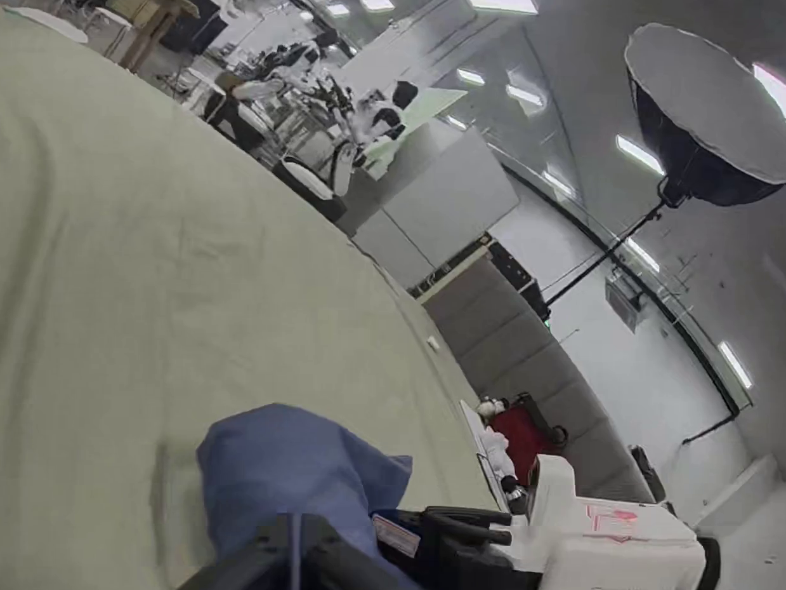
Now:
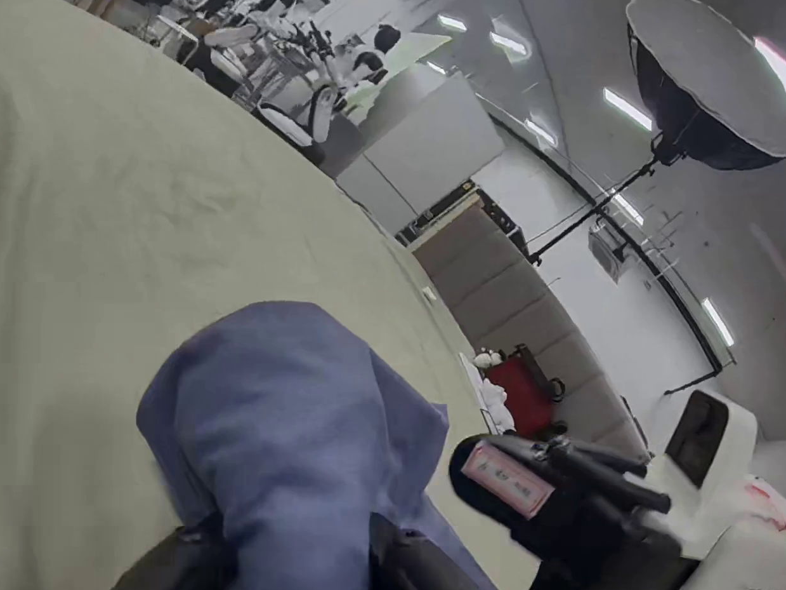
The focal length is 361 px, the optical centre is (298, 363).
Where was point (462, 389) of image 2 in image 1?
[458, 435]
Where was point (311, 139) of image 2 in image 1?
[331, 193]
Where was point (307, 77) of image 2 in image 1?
[329, 132]
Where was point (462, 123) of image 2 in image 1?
[477, 177]
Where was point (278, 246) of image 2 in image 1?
[275, 291]
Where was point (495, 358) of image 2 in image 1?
[498, 406]
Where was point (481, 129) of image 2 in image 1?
[495, 182]
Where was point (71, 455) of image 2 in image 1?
[70, 431]
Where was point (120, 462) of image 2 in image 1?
[108, 444]
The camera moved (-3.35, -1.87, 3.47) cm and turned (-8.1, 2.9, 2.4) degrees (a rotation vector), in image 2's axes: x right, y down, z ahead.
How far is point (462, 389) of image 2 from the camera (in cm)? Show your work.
Same point in image 1: (458, 435)
Lens distortion: too large to triangulate
Estimated depth ≈ 70.9 cm
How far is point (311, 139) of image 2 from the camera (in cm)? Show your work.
Same point in image 1: (331, 193)
Lens distortion: too large to triangulate
Estimated depth ≈ 262.2 cm
